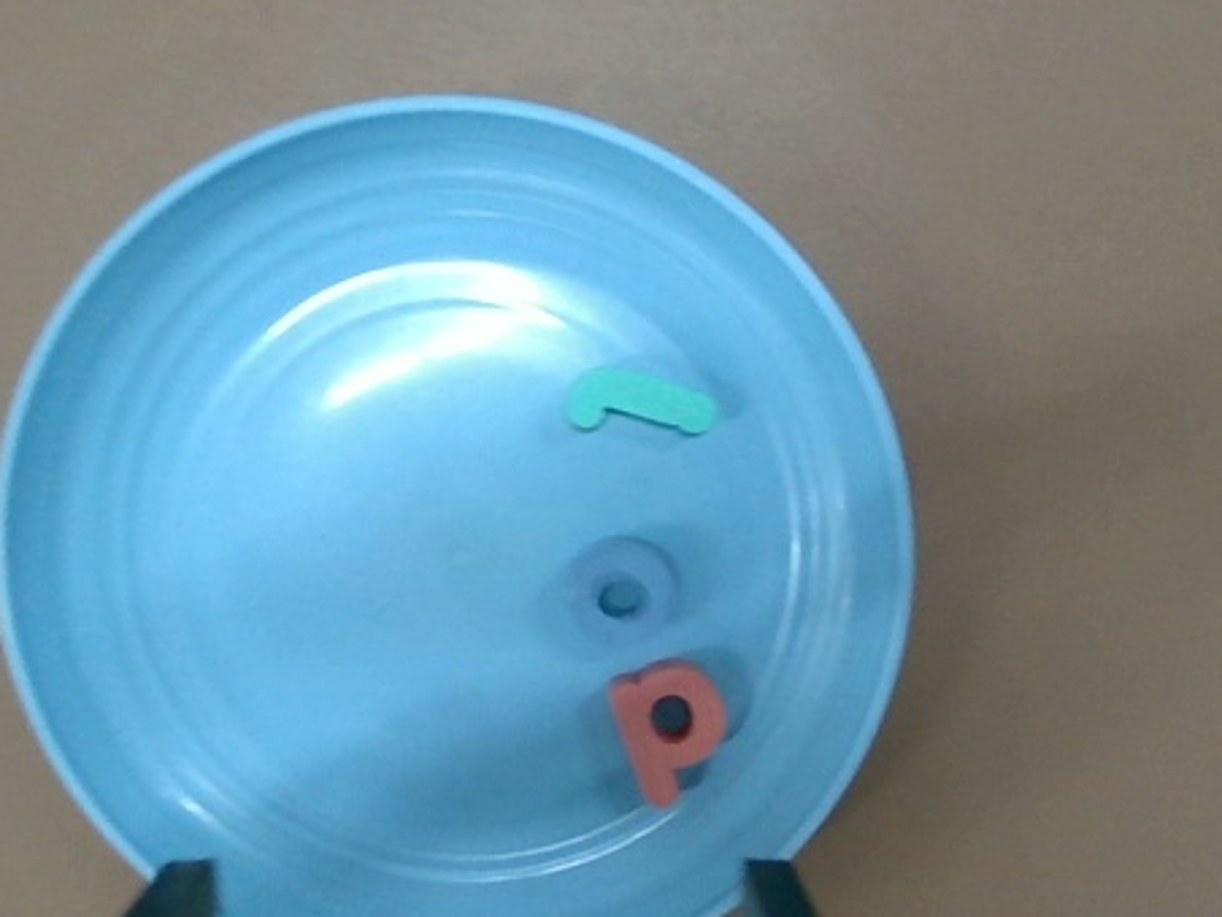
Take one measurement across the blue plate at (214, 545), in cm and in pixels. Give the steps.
Real size ~ 19.6 cm
Opposite edges: (81, 274), (826, 817)
Size in the image = sqrt((826 - 81)**2 + (817 - 274)**2) = 922 px
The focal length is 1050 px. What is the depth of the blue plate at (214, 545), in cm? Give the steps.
Distance from the camera = focal length * real size / size in the image = 1050 * 19.6 / 922 = 22.3 cm
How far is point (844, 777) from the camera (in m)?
0.227
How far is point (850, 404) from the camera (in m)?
0.223
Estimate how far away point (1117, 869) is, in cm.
25.7
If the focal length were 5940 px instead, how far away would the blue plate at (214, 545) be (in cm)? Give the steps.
Distance from the camera = focal length * real size / size in the image = 5940 * 19.6 / 922 = 126.3 cm
